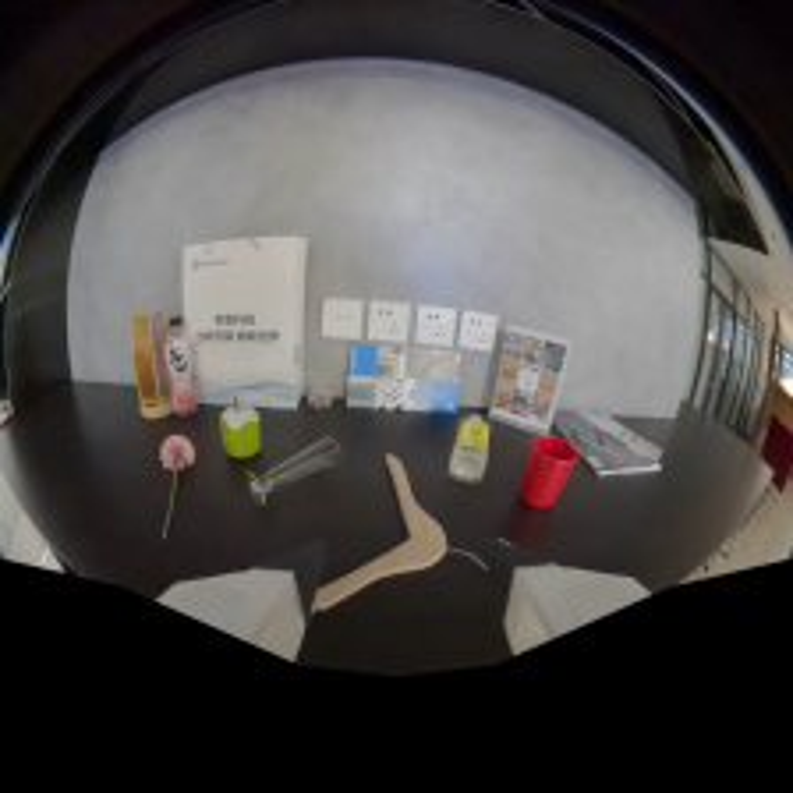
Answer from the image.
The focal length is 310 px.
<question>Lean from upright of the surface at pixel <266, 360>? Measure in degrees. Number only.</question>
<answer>3</answer>
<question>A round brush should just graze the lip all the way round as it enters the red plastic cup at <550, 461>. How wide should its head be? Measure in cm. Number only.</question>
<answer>5.8</answer>
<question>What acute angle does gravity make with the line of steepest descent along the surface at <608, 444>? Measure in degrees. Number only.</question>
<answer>89</answer>
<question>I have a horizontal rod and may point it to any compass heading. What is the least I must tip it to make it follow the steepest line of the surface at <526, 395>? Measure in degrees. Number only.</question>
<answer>87</answer>
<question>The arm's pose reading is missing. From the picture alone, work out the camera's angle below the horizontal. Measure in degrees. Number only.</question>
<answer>22</answer>
